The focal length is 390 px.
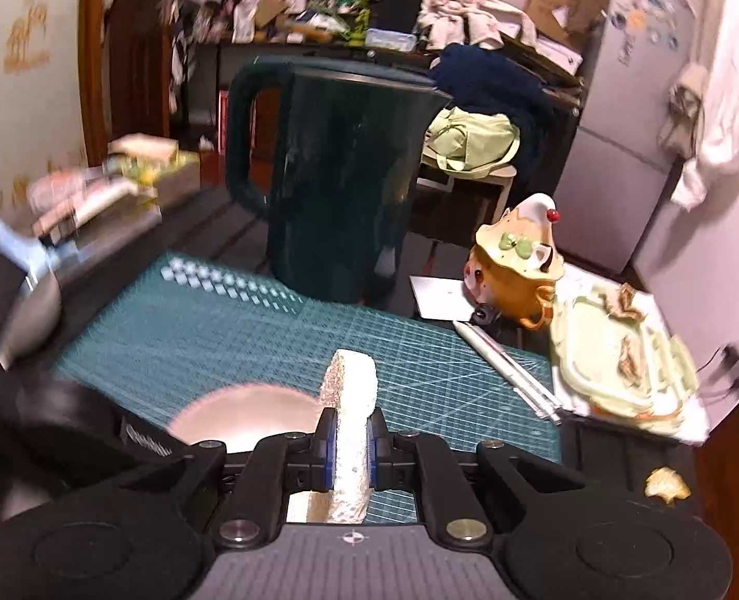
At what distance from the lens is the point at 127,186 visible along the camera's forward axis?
1.330 ft

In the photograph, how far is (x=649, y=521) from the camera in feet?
0.151

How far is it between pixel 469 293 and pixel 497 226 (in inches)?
3.40

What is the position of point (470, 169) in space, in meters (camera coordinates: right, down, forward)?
(0.301, -0.393, 1.083)

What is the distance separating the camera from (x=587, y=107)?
1.251 meters

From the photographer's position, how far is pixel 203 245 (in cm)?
43.7

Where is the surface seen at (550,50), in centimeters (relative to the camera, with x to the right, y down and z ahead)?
(76.5, -106.7, 124.6)

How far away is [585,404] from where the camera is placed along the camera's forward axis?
0.325 m

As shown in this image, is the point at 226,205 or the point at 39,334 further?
the point at 226,205

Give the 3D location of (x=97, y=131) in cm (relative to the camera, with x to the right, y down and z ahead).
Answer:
(-128.3, -83.7, 137.8)

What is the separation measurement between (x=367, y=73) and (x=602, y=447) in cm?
38.5

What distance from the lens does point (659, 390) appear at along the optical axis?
31.8cm

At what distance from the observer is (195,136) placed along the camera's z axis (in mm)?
2045

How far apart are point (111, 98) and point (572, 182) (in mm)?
2840

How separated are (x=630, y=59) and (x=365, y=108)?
1.549m

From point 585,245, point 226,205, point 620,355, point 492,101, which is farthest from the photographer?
point 585,245

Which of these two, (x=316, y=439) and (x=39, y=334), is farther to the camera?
(x=39, y=334)

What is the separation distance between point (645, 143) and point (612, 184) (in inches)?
9.94

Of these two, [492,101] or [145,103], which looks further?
[145,103]

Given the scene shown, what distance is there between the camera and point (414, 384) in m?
0.321

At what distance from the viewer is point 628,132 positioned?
4.027 feet

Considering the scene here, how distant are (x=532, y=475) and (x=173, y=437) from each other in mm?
134

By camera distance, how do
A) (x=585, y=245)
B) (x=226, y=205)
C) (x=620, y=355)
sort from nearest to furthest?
(x=620, y=355) < (x=226, y=205) < (x=585, y=245)
